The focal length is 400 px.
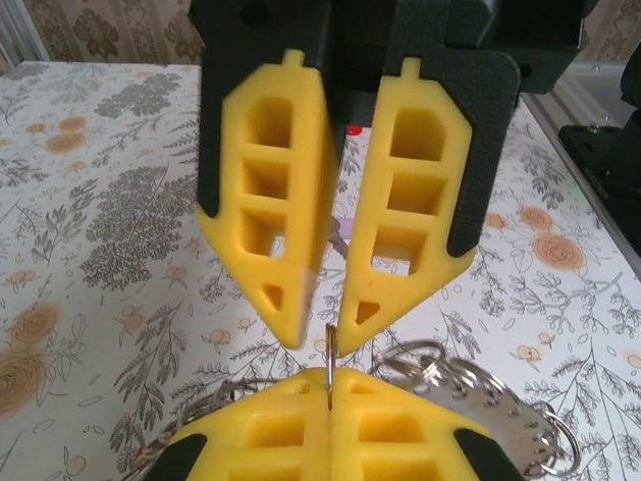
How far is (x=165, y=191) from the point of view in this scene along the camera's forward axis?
1.224 ft

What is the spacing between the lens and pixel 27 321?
0.272 metres

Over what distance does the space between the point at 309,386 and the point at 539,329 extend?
0.795 ft

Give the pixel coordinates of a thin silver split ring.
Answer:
[331, 349]

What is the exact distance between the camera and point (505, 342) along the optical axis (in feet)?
0.856

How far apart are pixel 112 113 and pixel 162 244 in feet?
0.822

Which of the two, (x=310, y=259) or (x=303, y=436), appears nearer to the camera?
(x=303, y=436)

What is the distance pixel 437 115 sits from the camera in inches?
3.11

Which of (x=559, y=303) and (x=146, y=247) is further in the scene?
(x=146, y=247)

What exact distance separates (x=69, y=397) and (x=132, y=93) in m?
0.411

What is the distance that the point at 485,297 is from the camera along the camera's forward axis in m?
0.287

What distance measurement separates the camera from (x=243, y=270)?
0.091 metres

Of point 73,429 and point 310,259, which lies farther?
point 73,429

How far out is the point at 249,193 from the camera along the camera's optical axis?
9.2 centimetres

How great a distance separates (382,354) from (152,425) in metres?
0.143

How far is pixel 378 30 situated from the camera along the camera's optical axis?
0.094 meters

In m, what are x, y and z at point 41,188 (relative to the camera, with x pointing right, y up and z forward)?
(-0.266, 0.050, 0.376)

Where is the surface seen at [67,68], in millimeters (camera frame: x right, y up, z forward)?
(-364, 248, 569)
